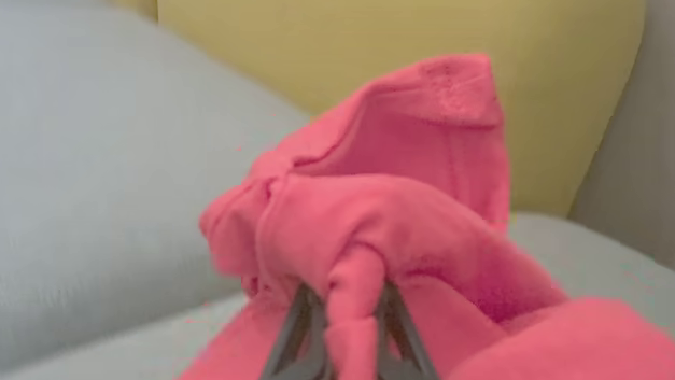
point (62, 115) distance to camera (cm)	72.5
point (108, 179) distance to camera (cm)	59.7
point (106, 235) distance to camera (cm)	52.2
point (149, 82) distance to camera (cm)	89.3
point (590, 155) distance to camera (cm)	87.4
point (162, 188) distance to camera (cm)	60.0
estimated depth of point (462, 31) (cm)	70.8
